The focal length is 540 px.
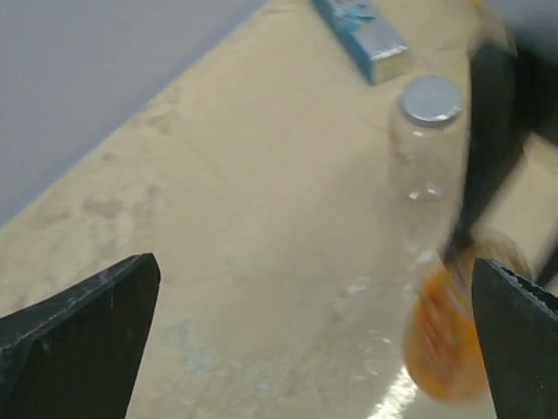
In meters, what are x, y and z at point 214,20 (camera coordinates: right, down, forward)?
(-0.082, -0.247, 0.706)

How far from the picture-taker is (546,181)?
0.53 meters

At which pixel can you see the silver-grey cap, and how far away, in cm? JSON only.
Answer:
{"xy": [432, 100], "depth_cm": 45.4}

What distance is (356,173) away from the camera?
0.58 meters

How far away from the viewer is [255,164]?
61.0 centimetres

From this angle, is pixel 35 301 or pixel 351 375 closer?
pixel 351 375

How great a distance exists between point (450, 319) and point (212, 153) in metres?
0.41

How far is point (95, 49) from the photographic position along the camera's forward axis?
1.974 feet

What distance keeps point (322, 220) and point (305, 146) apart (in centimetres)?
9.8

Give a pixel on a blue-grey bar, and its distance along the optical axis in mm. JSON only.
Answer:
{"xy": [358, 22], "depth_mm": 643}

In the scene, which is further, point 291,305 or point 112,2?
point 112,2

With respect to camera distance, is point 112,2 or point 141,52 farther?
point 141,52

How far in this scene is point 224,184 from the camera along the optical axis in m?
0.60

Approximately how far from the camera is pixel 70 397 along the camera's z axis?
10.9 centimetres

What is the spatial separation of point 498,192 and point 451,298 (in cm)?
6.6

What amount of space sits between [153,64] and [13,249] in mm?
261

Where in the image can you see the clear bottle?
(427, 176)

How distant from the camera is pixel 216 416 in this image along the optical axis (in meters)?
0.48

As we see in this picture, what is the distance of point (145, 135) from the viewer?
0.66 metres

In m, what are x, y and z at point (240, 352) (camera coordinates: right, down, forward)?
(-0.033, 0.129, 0.504)
